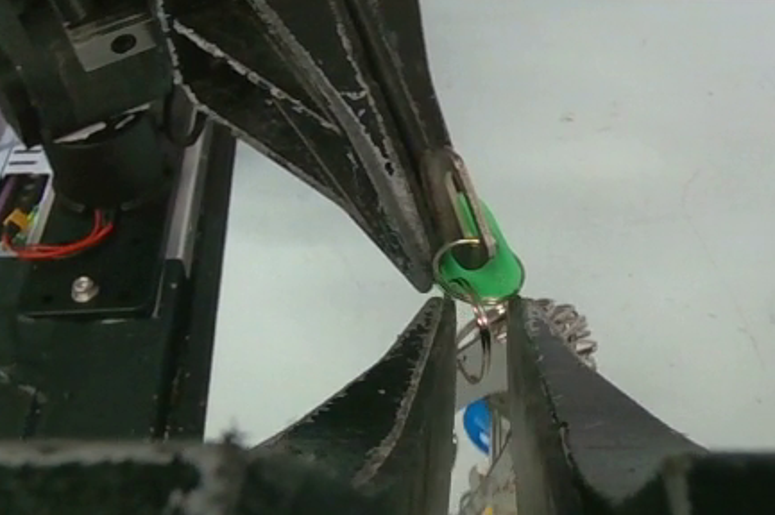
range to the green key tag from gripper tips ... 0.7 cm
